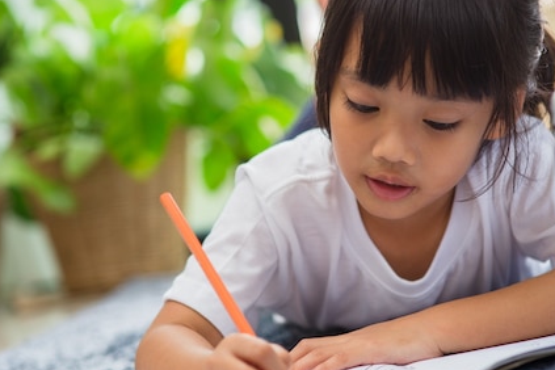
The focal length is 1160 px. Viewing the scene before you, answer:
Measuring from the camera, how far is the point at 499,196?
1.03 m

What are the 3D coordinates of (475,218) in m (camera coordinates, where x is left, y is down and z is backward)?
(-0.18, 0.03, -1.04)

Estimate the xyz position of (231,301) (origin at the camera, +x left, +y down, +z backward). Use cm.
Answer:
(3, 8, -81)

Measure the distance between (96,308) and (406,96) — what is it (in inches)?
47.9

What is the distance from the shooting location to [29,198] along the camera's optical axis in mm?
2522

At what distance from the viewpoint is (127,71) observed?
7.75 feet

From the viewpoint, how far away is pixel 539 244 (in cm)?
104

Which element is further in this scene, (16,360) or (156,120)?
(156,120)

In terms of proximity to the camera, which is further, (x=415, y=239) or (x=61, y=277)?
(x=61, y=277)

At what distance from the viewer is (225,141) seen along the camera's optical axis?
2409mm

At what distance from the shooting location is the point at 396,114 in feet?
2.79

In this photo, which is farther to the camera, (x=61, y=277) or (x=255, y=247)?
(x=61, y=277)

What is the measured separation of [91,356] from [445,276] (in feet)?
1.70

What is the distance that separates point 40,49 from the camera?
254 centimetres

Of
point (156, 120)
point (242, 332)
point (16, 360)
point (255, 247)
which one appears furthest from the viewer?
point (156, 120)

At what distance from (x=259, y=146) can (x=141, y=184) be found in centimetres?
28

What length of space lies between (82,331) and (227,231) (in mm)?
727

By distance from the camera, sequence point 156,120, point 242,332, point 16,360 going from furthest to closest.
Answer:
point 156,120 → point 16,360 → point 242,332

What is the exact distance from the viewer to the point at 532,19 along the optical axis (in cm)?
93

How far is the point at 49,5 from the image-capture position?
2.48m

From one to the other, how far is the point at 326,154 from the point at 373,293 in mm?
133

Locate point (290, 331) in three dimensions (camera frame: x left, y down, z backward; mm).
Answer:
(-14, 159, -1270)

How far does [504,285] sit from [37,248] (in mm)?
1811
